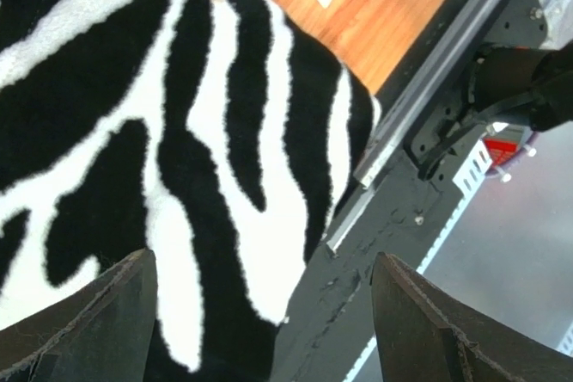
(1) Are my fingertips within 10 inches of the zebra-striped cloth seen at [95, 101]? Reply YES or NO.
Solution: YES.
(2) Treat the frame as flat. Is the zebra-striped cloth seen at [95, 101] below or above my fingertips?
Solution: Above.
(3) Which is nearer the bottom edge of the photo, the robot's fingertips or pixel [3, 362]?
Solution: Pixel [3, 362].
